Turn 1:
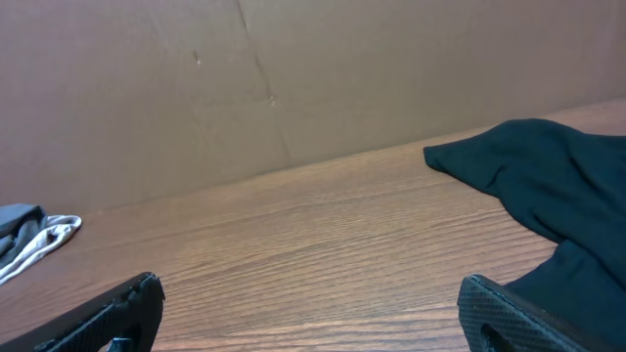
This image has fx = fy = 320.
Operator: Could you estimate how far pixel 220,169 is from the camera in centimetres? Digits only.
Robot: 66.2
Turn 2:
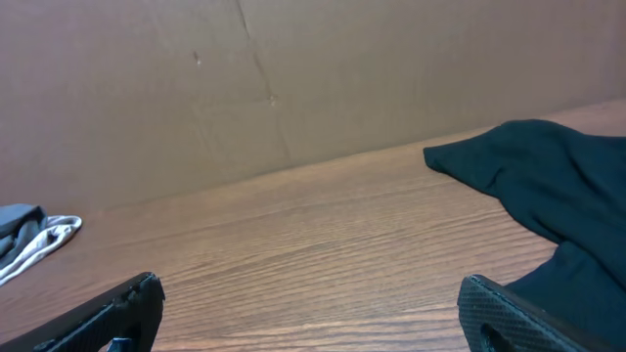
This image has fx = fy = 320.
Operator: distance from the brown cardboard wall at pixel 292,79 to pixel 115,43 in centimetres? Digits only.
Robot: 31.2
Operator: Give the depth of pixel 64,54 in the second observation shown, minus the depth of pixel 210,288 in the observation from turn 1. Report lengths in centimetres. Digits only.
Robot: 16.6
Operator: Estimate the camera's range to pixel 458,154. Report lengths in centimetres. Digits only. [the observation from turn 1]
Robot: 49.9
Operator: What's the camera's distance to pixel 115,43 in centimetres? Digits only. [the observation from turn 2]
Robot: 54.4
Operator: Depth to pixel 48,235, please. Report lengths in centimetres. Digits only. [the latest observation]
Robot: 59.4
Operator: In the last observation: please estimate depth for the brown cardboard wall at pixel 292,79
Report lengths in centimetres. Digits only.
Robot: 58.0
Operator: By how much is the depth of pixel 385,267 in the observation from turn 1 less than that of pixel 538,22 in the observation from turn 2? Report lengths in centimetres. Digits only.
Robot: 18.4
